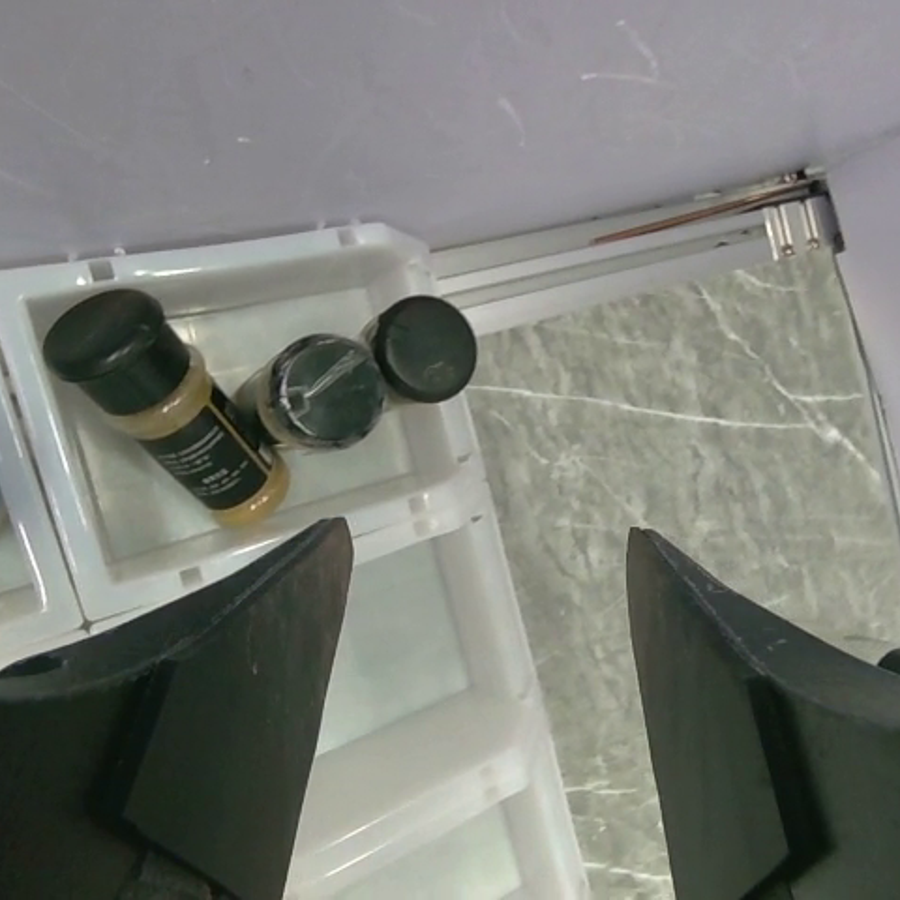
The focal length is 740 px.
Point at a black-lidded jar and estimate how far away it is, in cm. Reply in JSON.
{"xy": [117, 347], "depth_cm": 24.0}
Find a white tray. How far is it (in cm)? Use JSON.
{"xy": [0, 604], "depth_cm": 24.3}
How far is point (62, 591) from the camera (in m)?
0.24
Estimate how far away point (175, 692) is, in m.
0.07
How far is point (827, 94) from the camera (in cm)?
31.2
